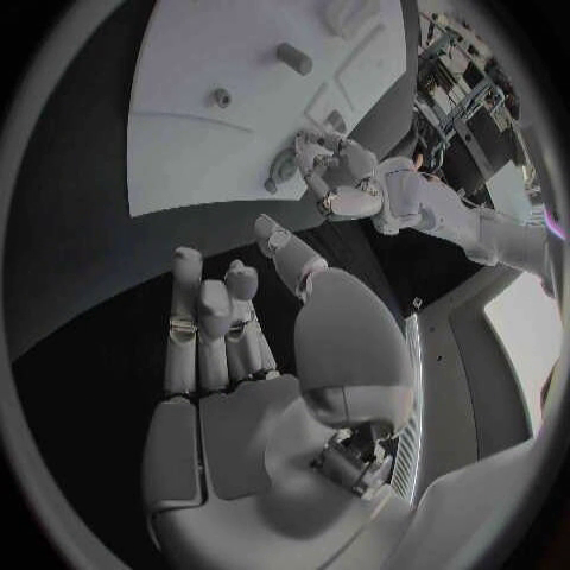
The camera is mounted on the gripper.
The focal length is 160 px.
The distance between the camera and the spot at (160,238) comes out to 21.3 centimetres.
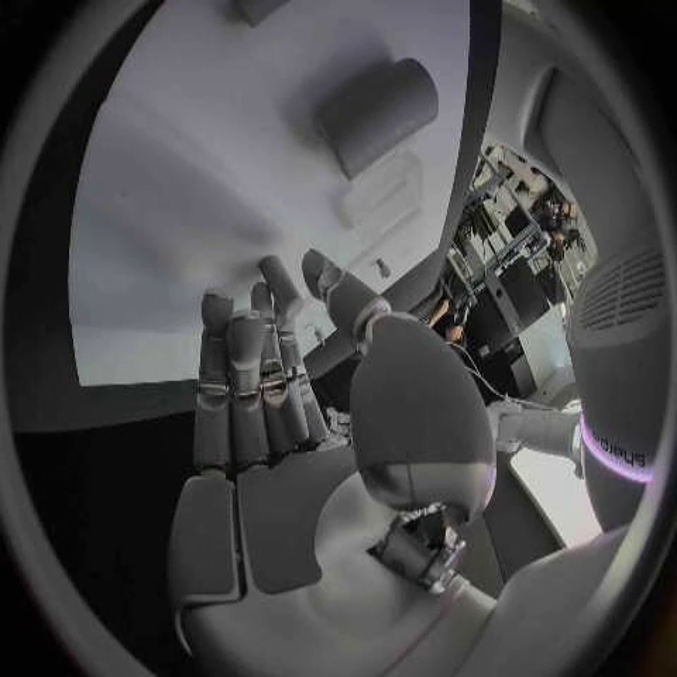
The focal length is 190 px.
The distance between the camera and the spot at (288,155) comes out to 8.2 centimetres.
